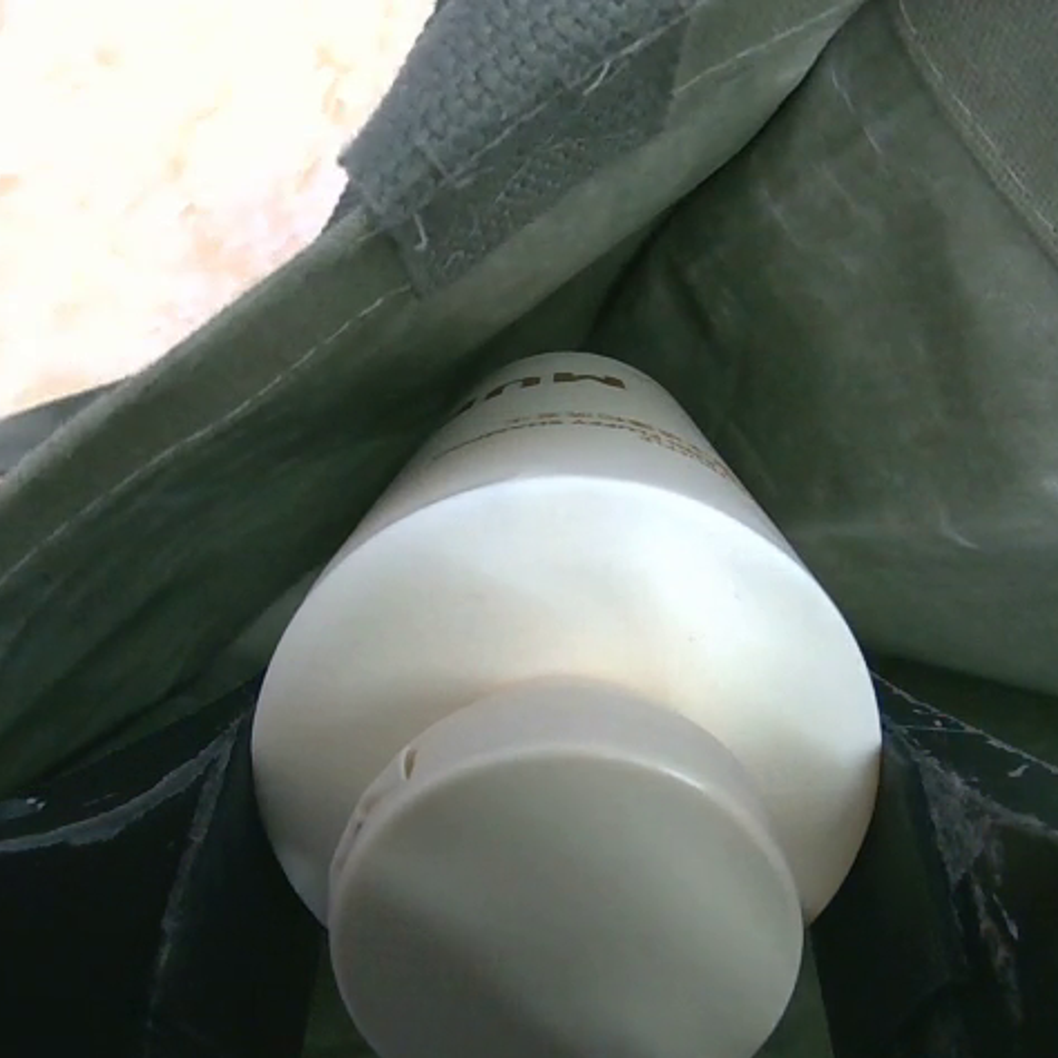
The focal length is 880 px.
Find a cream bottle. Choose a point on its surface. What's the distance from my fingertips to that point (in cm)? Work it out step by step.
Where the fingertips would meet: pixel (570, 649), depth: about 14.9 cm
Cream bottle: pixel (554, 648), depth: about 8.7 cm
Forward = object depth - fingertip depth = 8.7 - 14.9 = -6.2 cm
Right of the fingertips: about -0.2 cm
Down from the fingertips: about -0.8 cm
Total distance = sqrt(forward^2 + right^2 + down^2) = sqrt((-6.2)^2 + (-0.2)^2 + (-0.8)^2) = 6.3 cm
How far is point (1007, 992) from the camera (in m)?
0.071
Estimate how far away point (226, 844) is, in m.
0.088
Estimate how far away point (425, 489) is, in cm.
9.8
